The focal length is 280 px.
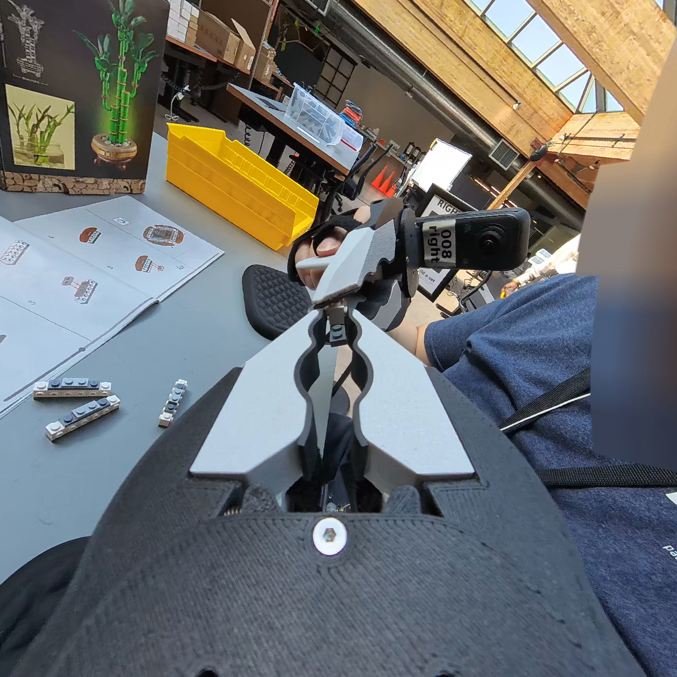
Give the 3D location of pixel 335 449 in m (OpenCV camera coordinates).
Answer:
(-0.005, 0.162, 0.416)

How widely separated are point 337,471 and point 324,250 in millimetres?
286

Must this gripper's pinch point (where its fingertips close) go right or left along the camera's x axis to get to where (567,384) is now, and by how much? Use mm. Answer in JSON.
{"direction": "right", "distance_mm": 198}

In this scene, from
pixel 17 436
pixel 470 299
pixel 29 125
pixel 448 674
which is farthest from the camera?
pixel 470 299

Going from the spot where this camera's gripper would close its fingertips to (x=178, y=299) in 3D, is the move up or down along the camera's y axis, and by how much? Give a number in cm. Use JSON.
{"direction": "up", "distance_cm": 3.8}

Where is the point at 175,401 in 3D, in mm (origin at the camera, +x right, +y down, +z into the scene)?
(-155, 60, 270)

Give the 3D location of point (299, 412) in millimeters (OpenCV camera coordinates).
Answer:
(-11, 21, 79)

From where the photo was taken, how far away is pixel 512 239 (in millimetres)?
206

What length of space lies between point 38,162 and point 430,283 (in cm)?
96.7

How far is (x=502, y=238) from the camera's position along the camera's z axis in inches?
8.22

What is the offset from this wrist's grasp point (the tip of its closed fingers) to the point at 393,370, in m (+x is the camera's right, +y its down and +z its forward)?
(0.019, 0.025, -0.059)

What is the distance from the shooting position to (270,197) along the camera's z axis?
22.28 inches

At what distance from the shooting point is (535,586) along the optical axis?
4.4cm

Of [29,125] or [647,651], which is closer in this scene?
[647,651]

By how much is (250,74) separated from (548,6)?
138.94 inches

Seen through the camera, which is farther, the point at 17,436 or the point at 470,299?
the point at 470,299

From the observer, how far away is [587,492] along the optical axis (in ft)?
0.65

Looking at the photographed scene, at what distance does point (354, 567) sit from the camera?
0.05m

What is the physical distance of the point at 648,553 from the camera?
0.16 metres

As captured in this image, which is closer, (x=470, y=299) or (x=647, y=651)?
(x=647, y=651)

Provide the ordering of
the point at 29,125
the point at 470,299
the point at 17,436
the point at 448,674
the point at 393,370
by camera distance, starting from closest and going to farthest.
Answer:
the point at 448,674 < the point at 393,370 < the point at 17,436 < the point at 29,125 < the point at 470,299

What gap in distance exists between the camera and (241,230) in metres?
0.62

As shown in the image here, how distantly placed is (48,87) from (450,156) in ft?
14.35

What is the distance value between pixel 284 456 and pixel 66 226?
48.2 centimetres

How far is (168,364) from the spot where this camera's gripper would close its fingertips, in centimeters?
25.0

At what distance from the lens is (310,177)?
6.142 ft

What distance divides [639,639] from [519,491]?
7.26 inches
